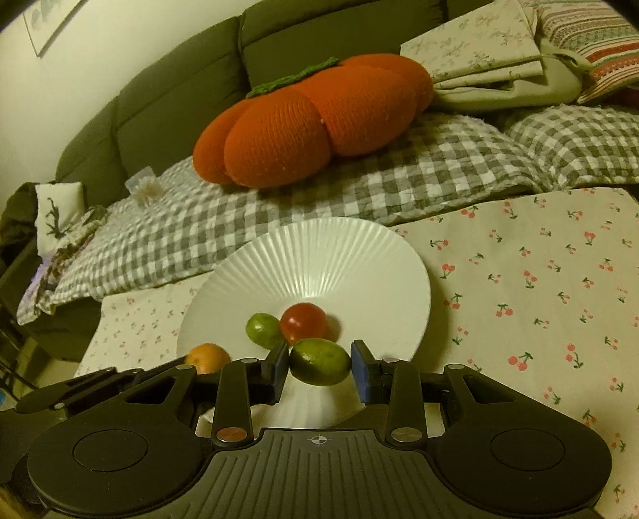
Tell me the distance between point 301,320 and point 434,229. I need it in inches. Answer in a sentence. The distance of point 301,320 from point 434,229 is about 6.0 inches.
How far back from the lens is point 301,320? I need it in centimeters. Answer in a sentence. The estimated depth of point 301,320 from the camera is 21.5 centimeters.
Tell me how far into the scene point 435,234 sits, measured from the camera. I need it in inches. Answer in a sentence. Point 435,234 is at a depth of 10.4 inches.
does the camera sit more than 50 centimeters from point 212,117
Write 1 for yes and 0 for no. 1
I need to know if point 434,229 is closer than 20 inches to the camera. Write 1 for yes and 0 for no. 1
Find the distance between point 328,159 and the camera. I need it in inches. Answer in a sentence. The distance between the lens and point 328,159 is 12.0 inches.
